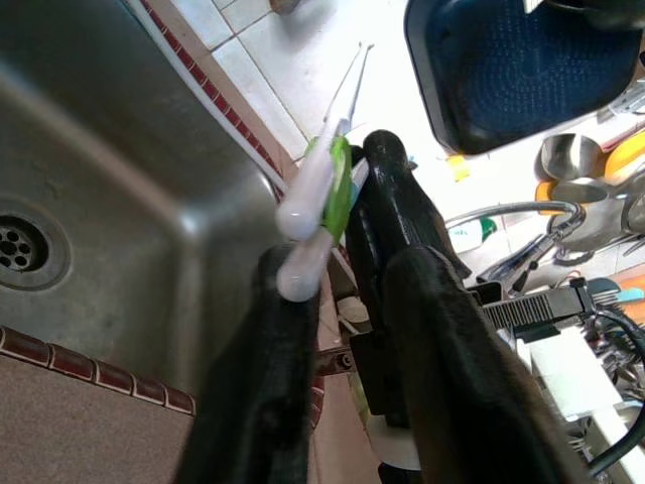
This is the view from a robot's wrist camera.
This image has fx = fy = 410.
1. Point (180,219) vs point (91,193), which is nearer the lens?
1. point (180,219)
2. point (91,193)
2
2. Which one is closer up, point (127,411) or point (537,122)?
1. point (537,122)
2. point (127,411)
2
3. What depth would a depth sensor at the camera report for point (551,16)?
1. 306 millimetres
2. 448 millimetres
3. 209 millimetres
2
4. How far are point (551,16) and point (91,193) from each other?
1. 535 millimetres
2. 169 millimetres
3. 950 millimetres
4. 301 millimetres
1
